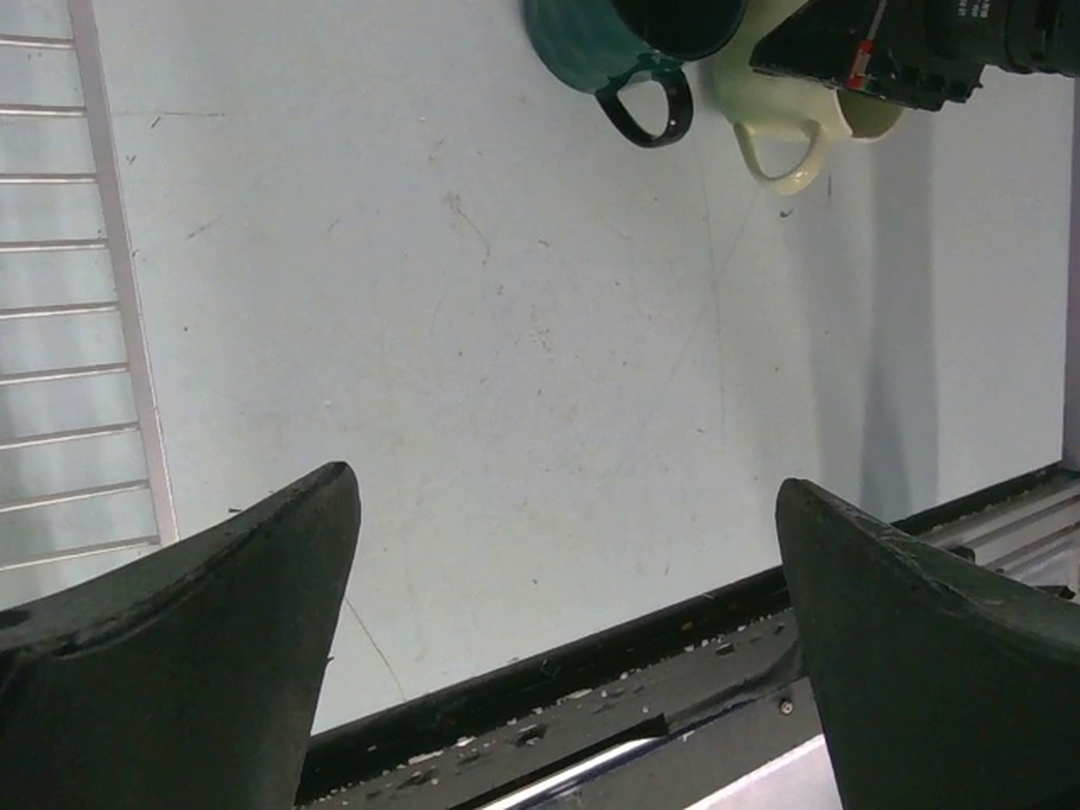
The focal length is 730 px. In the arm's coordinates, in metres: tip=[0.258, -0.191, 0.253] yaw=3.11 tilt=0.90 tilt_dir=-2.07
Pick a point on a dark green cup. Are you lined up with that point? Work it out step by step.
Dark green cup: at (611, 43)
Going straight down, the gripper lands at: (329, 398)
Error right in the picture ≈ 0.120 m
Error up in the picture ≈ 0.168 m
Picture right, in the arm's axes = (cos(yaw), sin(yaw)) = (cos(3.11), sin(3.11)) = (-1.000, 0.032)
Picture up, in the arm's axes = (-sin(yaw), cos(yaw)) = (-0.032, -1.000)
Move = error right × picture right + error up × picture up = 0.120 × (-1.000, 0.032) + 0.168 × (-0.032, -1.000) = (-0.125, -0.164) m
Goal = tip + move = (0.258, -0.191) + (-0.125, -0.164) = (0.133, -0.355) m
Length of the move = √((-0.125)² + (-0.164)²) = 0.206 m
Lined up (within 0.02 m)? 0.206 ≥ 0.02, so no
